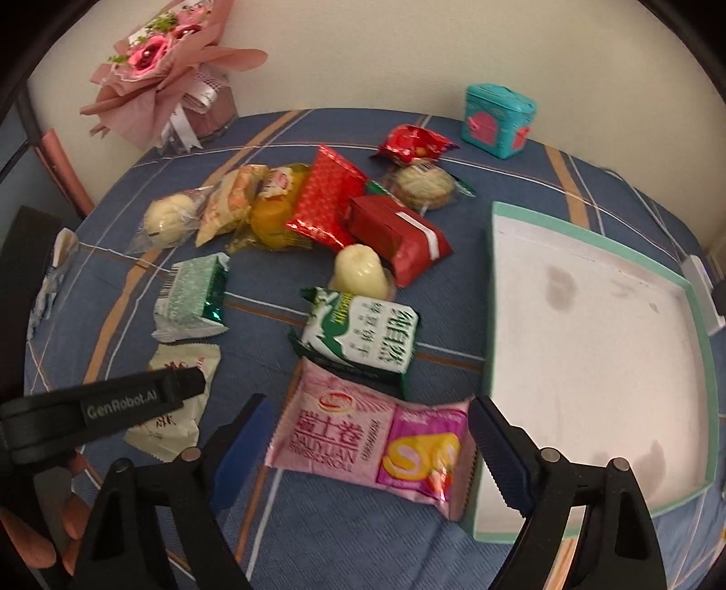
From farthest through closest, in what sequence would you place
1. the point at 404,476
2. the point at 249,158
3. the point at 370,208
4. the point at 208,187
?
the point at 249,158, the point at 208,187, the point at 370,208, the point at 404,476

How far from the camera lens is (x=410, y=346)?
0.155m

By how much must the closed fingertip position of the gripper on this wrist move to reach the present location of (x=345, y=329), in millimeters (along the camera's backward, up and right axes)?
(-28, 31, -14)

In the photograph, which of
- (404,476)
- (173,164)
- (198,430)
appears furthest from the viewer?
(173,164)

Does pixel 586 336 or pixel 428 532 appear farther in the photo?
pixel 586 336

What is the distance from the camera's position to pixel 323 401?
132mm

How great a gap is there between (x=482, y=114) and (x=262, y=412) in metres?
0.372

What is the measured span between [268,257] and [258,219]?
0.122ft

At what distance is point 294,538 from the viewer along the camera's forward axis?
12.2 cm

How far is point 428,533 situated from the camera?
121 mm

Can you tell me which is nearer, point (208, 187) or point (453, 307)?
point (453, 307)

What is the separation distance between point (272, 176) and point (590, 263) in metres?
0.300

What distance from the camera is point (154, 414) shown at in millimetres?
81

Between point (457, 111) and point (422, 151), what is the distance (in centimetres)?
20.6

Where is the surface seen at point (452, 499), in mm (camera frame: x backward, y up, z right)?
(-115, -92, 43)

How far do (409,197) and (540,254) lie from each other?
125 millimetres

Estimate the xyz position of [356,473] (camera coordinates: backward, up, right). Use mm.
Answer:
(-116, -72, -5)

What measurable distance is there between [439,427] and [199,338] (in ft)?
0.591

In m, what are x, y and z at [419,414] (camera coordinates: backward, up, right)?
(-0.124, -0.045, 0.024)

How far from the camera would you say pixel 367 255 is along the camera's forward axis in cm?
17.0

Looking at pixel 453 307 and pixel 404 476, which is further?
pixel 453 307

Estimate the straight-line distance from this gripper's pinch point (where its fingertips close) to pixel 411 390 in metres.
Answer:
0.044

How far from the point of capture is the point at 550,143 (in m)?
0.315

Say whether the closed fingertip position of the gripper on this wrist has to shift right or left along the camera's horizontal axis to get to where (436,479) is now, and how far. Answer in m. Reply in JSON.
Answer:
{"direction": "right", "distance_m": 0.031}

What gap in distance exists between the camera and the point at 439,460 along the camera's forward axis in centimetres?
11.5

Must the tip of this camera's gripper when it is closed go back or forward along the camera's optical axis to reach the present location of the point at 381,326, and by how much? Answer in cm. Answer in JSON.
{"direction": "forward", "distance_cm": 2.8}

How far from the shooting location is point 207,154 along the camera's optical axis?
34.4cm
